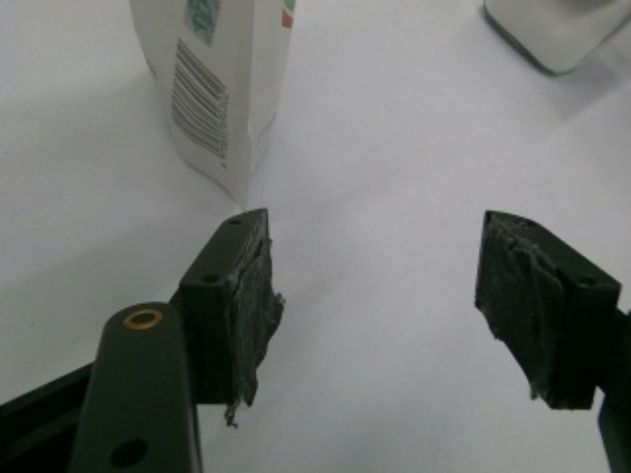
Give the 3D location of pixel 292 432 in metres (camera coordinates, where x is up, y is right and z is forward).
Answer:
(-0.058, -0.007, 0.127)

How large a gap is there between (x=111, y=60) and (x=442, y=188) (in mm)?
147

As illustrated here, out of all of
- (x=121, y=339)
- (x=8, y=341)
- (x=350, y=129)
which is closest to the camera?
(x=121, y=339)

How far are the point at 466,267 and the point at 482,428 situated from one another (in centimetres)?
6.1

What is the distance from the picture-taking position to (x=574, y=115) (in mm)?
244

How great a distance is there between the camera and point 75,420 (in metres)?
0.066

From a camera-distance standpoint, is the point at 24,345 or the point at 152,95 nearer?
the point at 24,345

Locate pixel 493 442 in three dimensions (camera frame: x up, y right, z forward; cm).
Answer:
(-7.0, 6.1, 14.2)

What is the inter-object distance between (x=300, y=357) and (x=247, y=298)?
6.4 centimetres

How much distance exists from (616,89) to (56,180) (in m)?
0.321

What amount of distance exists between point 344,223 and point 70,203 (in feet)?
0.308

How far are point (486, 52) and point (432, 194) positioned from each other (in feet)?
0.396

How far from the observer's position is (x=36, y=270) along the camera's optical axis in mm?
129

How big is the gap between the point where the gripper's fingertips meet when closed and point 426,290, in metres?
0.061

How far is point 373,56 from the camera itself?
0.714ft

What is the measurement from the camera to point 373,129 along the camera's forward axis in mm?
194

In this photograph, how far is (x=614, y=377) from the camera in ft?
0.223

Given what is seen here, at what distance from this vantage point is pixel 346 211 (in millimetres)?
169

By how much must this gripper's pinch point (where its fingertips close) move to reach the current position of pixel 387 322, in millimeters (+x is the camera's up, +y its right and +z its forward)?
(-29, 11, 41)

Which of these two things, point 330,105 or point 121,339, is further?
point 330,105

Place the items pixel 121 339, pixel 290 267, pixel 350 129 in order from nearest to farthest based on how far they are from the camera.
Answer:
pixel 121 339
pixel 290 267
pixel 350 129

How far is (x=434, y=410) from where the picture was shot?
0.463ft

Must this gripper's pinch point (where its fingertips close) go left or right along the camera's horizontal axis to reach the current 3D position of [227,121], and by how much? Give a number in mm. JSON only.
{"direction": "left", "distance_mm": 40}

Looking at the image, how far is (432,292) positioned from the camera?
0.533 ft

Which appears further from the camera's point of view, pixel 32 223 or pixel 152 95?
pixel 152 95

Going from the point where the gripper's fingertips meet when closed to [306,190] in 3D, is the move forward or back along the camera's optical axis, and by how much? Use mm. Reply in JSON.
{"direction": "forward", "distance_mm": 58}

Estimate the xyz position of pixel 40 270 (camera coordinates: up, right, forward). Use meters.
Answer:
(-0.010, -0.081, 0.129)
